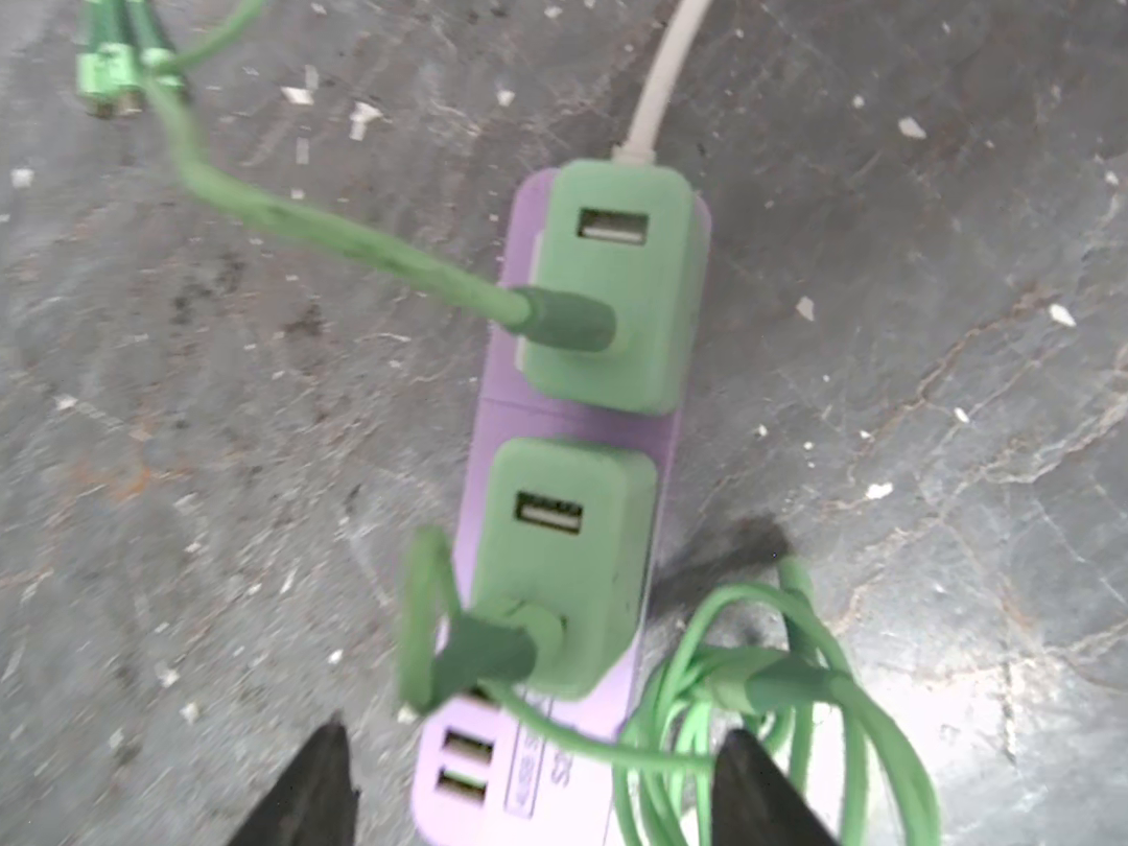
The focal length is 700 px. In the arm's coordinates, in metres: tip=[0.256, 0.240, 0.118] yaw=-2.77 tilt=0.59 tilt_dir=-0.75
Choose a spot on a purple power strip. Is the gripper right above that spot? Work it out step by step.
Purple power strip: at (532, 829)
Where the gripper would land: (568, 685)
Gap right in the picture ≈ -0.021 m
Gap up in the picture ≈ -0.051 m
Picture right, in the arm's axes = (cos(yaw), sin(yaw)) = (cos(-2.77), sin(-2.77)) = (-0.932, -0.363)
Picture up, in the arm's axes = (-sin(yaw), cos(yaw)) = (0.363, -0.932)
Move = gap right × picture right + gap up × picture up = -0.021 × (-0.932, -0.363) + (-0.051) × (0.363, -0.932) = (0.001, 0.055) m
Target = tip + move = (0.256, 0.240) + (0.001, 0.055) = (0.257, 0.295) m
Distance to move = √(0.001² + 0.055²) = 0.055 m
Lined up (within 0.02 m)? 0.055 ≥ 0.02, so no
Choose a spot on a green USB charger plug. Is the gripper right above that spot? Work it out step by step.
Green USB charger plug: at (546, 629)
Where the gripper would land: (568, 685)
Gap right in the picture ≈ -0.003 m
Gap up in the picture ≈ 0.010 m
Picture right, in the arm's axes = (cos(yaw), sin(yaw)) = (cos(-2.77), sin(-2.77)) = (-0.932, -0.363)
Picture up, in the arm's axes = (-sin(yaw), cos(yaw)) = (0.363, -0.932)
Move = gap right × picture right + gap up × picture up = -0.003 × (-0.932, -0.363) + 0.010 × (0.363, -0.932) = (0.006, -0.008) m
Target = tip + move = (0.256, 0.240) + (0.006, -0.008) = (0.262, 0.232) m
Distance to move = √(0.006² + (-0.008)²) = 0.010 m
Lined up (within 0.02 m)? 0.010 < 0.02, so yes
